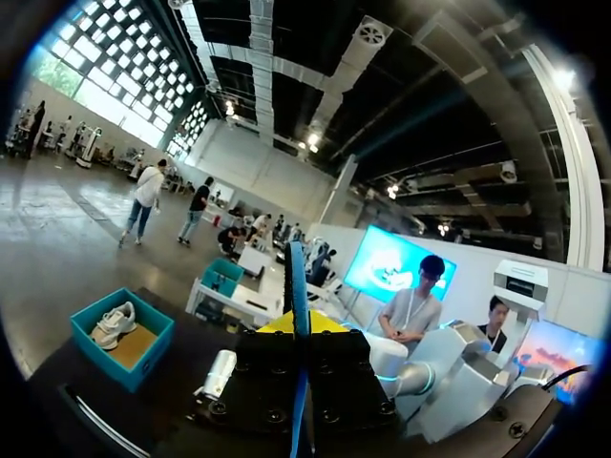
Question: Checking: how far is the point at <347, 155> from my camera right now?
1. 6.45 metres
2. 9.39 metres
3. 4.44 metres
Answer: 1

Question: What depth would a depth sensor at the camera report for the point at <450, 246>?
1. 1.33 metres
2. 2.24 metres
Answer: 2

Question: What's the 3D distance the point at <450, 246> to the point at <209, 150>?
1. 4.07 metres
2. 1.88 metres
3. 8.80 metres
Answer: 3

